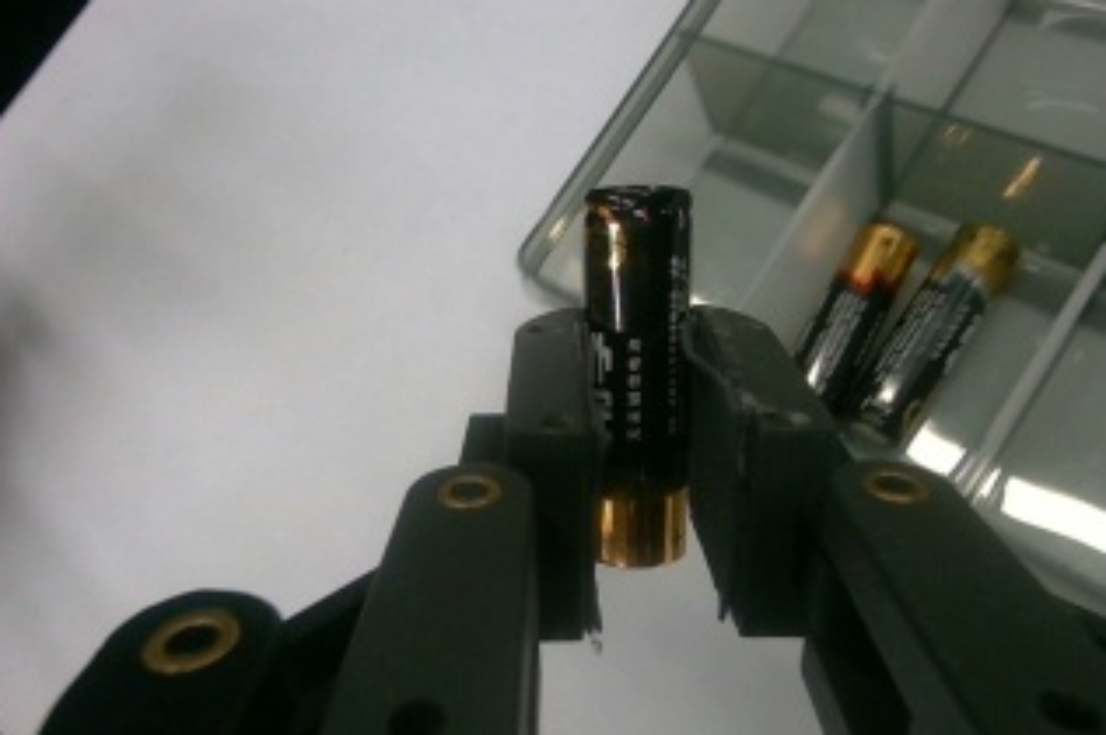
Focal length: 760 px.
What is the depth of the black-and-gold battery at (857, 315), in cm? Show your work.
Actual size ≈ 1.3 cm
Endpoints: (822, 298), (879, 326)
Apparent size = √((879 − 822)² + (326 − 298)²) = 64 px
Distance = focal length × actual size ÷ apparent size = 760 × 1.3 ÷ 64 = 15.4 cm
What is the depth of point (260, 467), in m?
0.227
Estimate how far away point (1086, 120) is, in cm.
17.0
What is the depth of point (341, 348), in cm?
22.9
